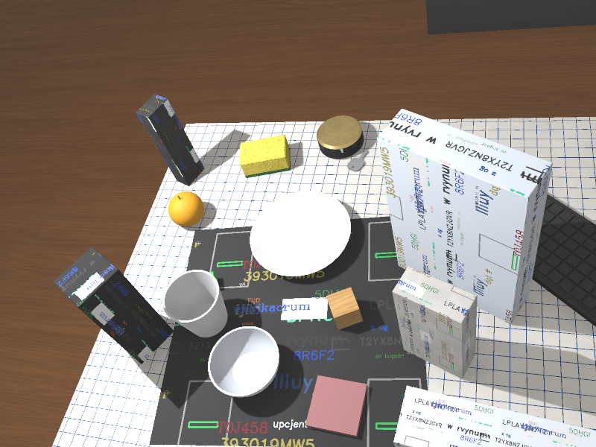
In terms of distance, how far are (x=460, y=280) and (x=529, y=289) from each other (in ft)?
0.321

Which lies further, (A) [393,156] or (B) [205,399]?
(B) [205,399]

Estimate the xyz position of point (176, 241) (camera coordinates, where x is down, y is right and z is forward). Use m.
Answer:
(0.033, -0.219, 1.059)

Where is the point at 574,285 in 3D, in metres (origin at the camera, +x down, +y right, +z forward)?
(0.087, 0.389, 0.825)

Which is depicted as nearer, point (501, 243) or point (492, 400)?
point (501, 243)

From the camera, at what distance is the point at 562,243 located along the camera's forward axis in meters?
0.871

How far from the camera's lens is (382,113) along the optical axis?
85.58 inches

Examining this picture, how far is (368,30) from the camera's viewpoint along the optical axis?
2.475 meters

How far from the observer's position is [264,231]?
39.75 inches

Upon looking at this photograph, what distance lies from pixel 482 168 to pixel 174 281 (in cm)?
49.8

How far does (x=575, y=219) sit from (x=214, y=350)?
1.891ft

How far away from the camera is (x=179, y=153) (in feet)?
3.538

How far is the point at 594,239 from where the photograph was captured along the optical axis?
0.861m

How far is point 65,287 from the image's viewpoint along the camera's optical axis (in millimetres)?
798

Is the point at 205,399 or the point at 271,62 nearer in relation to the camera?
the point at 205,399

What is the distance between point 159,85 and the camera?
2584 millimetres

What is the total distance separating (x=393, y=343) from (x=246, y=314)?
0.238 m

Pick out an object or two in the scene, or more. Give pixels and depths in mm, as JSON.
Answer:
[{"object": "can", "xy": [340, 137], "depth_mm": 1070}, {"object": "bowl", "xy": [243, 361], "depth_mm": 886}, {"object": "box", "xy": [170, 139], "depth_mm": 1048}, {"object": "key", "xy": [357, 162], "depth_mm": 1067}]
